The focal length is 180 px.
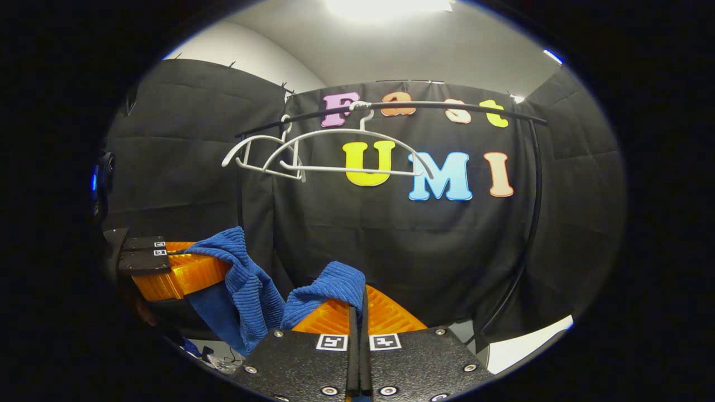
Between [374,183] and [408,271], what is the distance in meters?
0.58

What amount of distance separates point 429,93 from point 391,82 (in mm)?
279

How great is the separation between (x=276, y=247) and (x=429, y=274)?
986mm

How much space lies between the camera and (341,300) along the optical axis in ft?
0.37

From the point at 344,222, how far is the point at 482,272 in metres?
0.91

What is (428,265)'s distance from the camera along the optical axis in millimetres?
875

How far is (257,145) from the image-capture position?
0.92 meters

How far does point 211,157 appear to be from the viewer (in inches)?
25.91

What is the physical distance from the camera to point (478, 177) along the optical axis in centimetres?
82.8

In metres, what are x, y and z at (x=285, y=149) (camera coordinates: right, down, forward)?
(-0.478, -0.409, 1.050)

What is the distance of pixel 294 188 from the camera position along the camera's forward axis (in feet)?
3.52

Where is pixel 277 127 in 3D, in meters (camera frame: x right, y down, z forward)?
(-0.587, -0.637, 1.089)

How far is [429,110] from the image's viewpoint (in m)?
0.92

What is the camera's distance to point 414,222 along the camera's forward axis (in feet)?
2.96

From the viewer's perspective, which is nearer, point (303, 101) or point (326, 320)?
point (326, 320)

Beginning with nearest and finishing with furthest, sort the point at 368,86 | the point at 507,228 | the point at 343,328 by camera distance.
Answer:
the point at 343,328
the point at 507,228
the point at 368,86

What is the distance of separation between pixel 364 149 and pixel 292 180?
496 mm

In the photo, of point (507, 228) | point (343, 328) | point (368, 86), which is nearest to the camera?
point (343, 328)

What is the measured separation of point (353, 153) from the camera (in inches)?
40.42

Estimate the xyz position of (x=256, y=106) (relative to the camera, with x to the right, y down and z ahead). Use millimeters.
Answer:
(-690, -748, 881)

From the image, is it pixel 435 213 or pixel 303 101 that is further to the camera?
pixel 303 101

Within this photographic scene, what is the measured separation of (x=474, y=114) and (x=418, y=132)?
0.45 m
